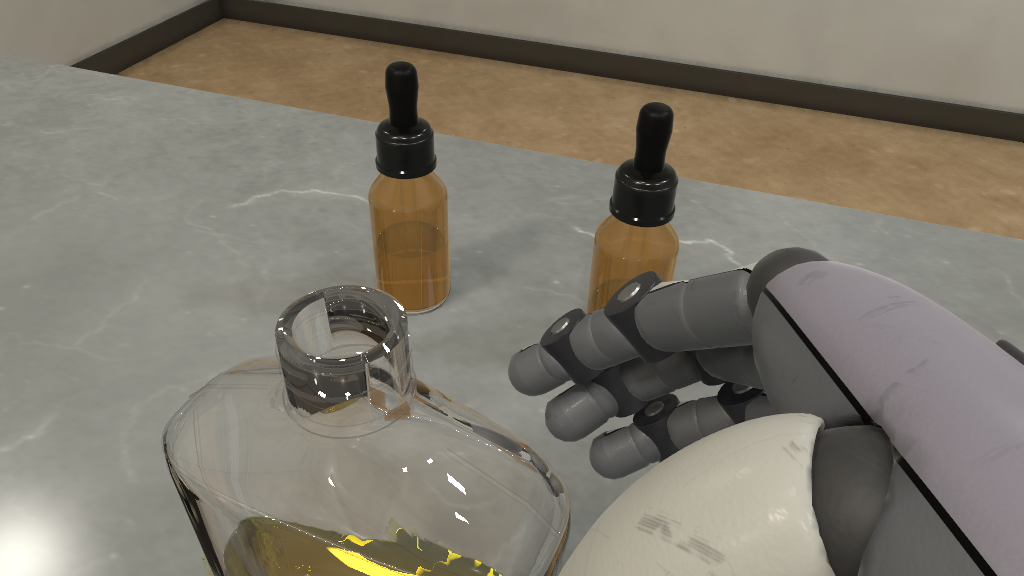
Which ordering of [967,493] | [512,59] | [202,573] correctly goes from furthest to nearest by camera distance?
[512,59] → [202,573] → [967,493]

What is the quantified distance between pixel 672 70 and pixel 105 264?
7.484 ft

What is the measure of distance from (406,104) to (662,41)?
227.6cm

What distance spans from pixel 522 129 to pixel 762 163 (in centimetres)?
66.5

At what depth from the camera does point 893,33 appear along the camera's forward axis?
219.5 cm

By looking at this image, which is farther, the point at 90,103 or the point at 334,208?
the point at 90,103

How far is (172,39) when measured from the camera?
2621 millimetres

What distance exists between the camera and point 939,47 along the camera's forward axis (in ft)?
7.150

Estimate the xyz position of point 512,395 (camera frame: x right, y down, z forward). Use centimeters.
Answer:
(0.0, 4.4, 31.7)

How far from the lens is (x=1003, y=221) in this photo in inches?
74.53

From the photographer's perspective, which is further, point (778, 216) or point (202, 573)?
point (778, 216)

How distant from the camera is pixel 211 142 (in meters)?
0.481

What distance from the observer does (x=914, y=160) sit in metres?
2.132

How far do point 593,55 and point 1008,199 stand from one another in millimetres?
1242

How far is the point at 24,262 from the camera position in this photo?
37.8 centimetres

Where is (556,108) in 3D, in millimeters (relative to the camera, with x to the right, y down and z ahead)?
(133, -537, 2325)

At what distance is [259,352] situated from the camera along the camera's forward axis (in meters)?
0.332

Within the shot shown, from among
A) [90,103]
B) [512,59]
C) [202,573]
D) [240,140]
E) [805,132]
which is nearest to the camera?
[202,573]

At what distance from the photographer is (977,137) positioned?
7.413 ft

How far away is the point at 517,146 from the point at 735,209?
67.83 inches

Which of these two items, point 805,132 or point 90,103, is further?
point 805,132

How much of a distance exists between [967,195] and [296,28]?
2.205 metres

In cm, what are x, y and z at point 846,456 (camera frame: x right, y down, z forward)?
(3.2, 1.6, 7.5)
